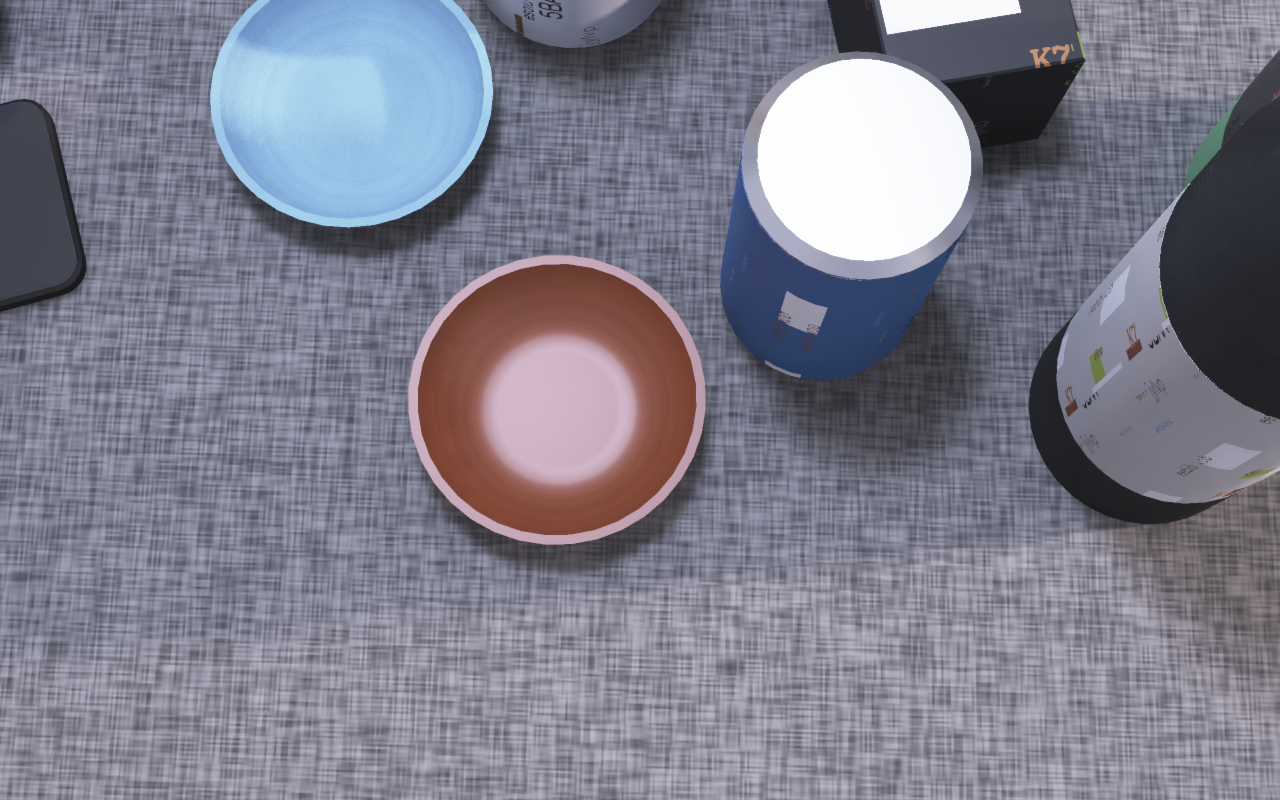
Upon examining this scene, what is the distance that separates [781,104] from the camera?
0.491 metres

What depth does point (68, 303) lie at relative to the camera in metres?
0.603

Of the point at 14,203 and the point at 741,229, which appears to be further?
the point at 14,203

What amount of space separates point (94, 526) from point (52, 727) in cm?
6.5

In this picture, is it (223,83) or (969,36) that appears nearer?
(969,36)

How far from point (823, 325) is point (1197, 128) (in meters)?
0.180

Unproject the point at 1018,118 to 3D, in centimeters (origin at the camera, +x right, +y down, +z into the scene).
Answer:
(12.5, -9.3, 59.5)

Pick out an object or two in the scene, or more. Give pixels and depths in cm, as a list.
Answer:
- can (845,212): 48.4 cm

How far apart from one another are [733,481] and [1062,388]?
0.363 feet

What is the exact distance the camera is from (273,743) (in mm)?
571

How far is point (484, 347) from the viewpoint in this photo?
59.4 cm

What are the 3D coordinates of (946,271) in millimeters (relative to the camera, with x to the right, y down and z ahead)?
(104, -43, 608)

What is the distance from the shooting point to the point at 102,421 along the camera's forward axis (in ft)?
1.949

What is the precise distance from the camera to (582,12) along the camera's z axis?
0.593m

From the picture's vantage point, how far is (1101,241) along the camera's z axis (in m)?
0.611

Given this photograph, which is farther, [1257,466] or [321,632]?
[321,632]

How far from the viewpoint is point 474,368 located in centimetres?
59.3

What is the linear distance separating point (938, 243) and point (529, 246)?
172 mm
